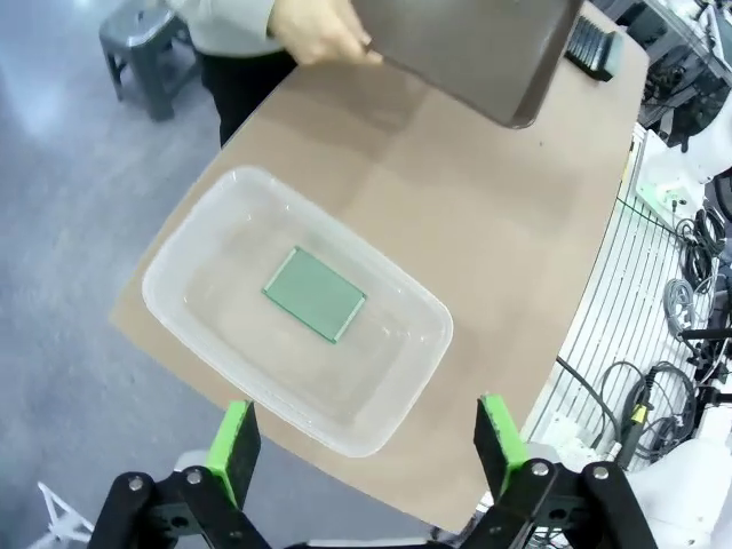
Find the distance between the spot at pixel (411, 352) and the camera. Answer in centimeters. Leave out the unit.
Answer:
55
What is the true 3D distance from the spot at pixel (55, 365) to the spot at pixel (411, 352) (centimeters)? Leave out the unit.
Answer:
141
What's farther from the viewpoint: the spot at pixel (86, 30) or the spot at pixel (613, 448)?
Answer:
spot at pixel (86, 30)
Which sits closer to the camera, the spot at pixel (243, 172) or the spot at pixel (55, 365), in this frame?
Answer:
spot at pixel (243, 172)
camera to the spot at pixel (49, 129) distance pls
Answer in centimeters. Leave out the unit.
Answer:
133
Depth to the spot at pixel (88, 190), please. Answer in centimeters. Leave out the unit.
Answer:
134
